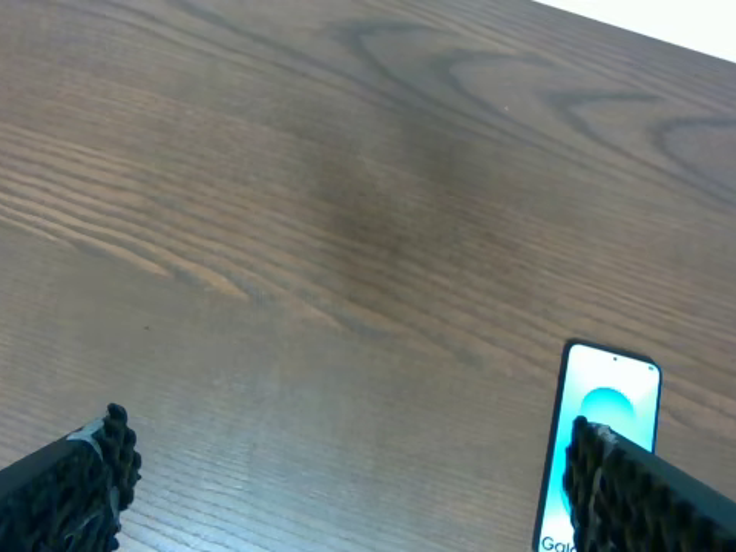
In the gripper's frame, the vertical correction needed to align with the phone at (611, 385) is 17 cm down.
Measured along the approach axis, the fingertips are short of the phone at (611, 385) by 23 cm.
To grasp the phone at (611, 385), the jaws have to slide right.
